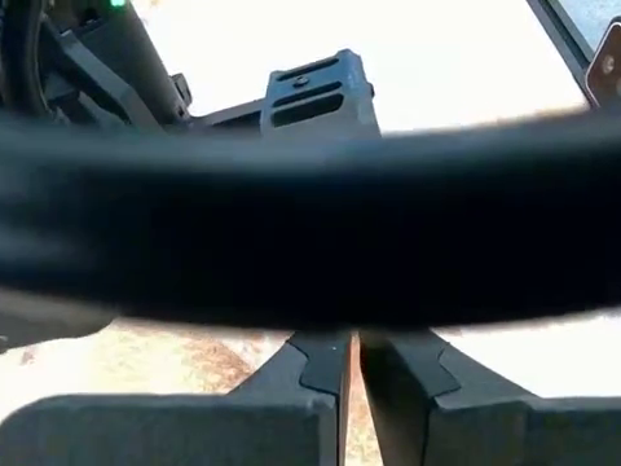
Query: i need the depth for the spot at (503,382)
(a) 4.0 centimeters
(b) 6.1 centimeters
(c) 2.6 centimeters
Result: (b)
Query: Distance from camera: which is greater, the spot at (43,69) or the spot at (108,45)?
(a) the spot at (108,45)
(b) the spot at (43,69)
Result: (a)
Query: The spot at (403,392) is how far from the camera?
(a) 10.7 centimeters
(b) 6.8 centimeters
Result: (b)
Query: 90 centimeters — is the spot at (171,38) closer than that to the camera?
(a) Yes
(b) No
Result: (a)
